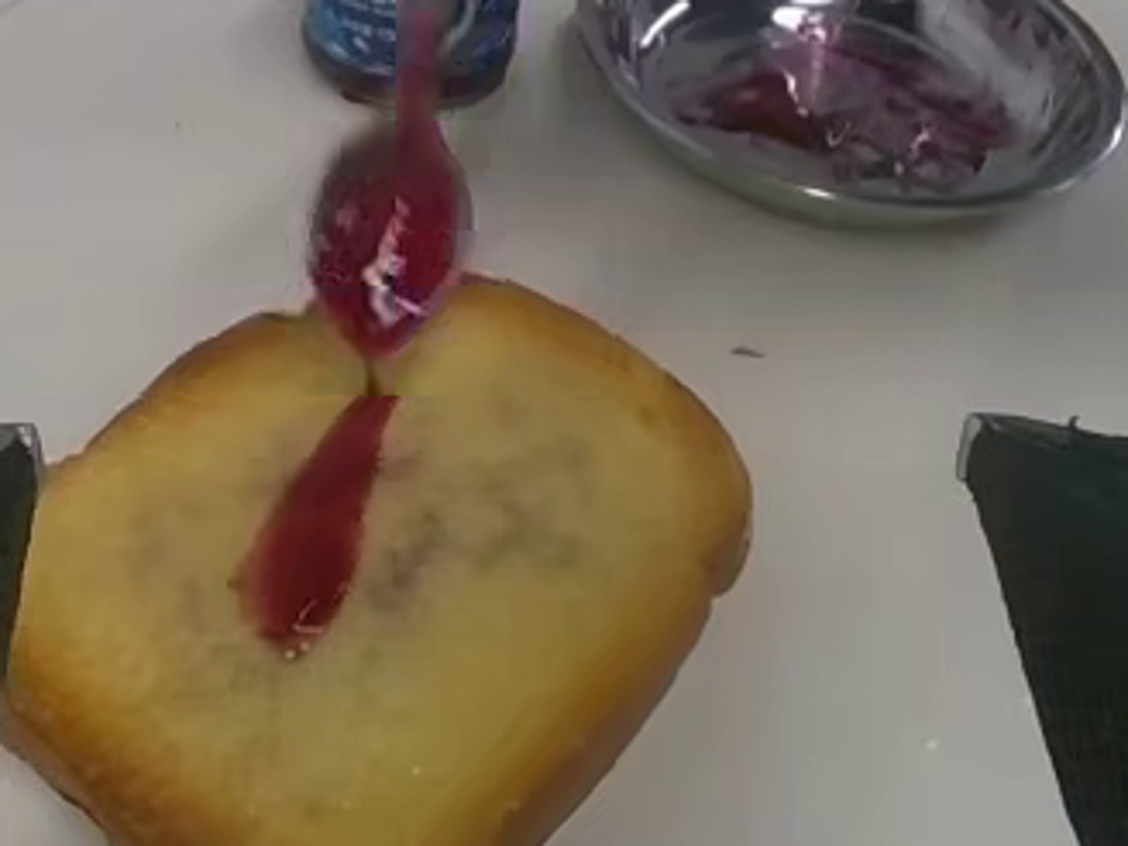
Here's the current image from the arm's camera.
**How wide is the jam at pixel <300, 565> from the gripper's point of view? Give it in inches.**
Width-wise, the jam at pixel <300, 565> comes in at 0.6 inches.

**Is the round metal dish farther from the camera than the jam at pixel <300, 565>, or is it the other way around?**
From the camera's viewpoint, the farther of the round metal dish and the jam at pixel <300, 565> is the round metal dish.

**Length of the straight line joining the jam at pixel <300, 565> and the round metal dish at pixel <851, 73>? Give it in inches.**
The segment joining the jam at pixel <300, 565> and the round metal dish at pixel <851, 73> has a length of 8.7 inches.

